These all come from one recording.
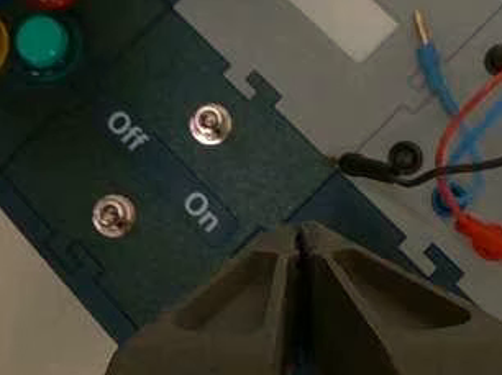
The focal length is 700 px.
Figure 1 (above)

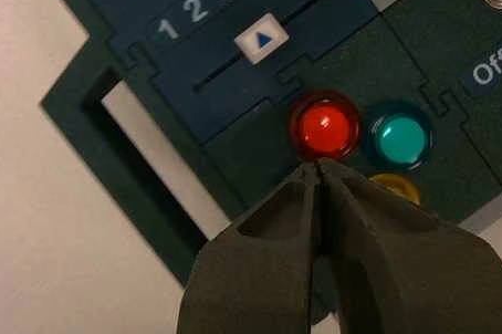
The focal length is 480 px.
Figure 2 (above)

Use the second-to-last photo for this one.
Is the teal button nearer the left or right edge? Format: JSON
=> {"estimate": "left"}
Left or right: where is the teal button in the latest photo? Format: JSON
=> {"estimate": "right"}
